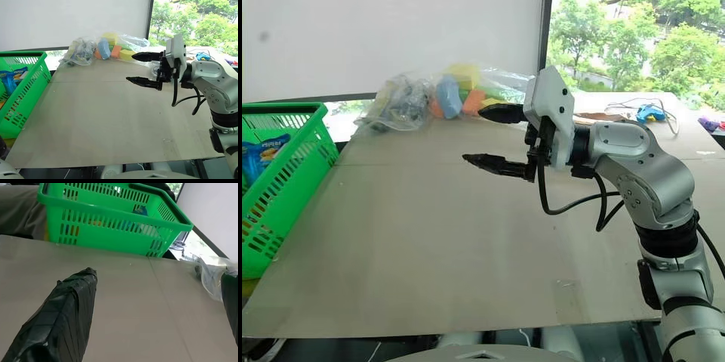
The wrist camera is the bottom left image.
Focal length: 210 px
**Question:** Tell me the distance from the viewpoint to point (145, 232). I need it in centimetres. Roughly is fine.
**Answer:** The depth is 55 centimetres.

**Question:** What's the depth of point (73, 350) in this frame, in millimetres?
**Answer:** It's roughly 73 millimetres from the lens.

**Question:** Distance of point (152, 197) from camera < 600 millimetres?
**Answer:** no

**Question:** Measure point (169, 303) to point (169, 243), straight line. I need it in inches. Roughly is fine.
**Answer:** About 8 inches.

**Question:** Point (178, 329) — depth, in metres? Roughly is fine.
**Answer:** I'd estimate 0.40 metres.

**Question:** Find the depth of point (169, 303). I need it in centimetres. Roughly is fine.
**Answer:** It's roughly 46 centimetres from the lens.

